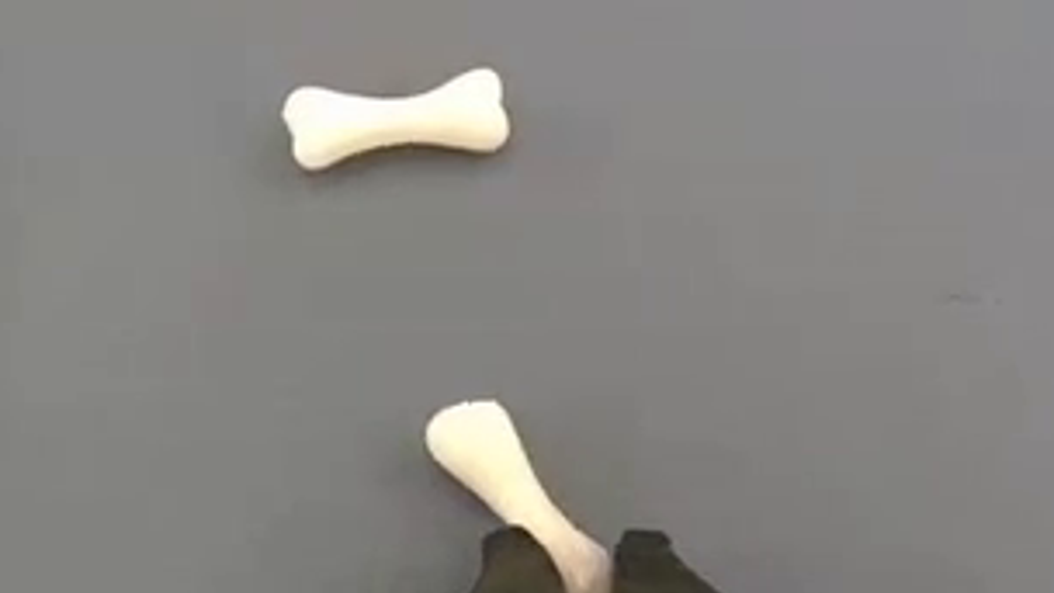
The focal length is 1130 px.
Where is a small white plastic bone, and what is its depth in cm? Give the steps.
Location: (348, 126)
Edges: (290, 130), (504, 108)
Apparent size = √((504 − 290)² + (130 − 108)²) = 215 px
Actual size ≈ 2.2 cm
Depth = focal length × actual size ÷ apparent size = 1130 × 2.2 ÷ 215 = 11.6 cm
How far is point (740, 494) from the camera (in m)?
0.11
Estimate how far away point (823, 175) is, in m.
0.12
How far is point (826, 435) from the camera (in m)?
0.11
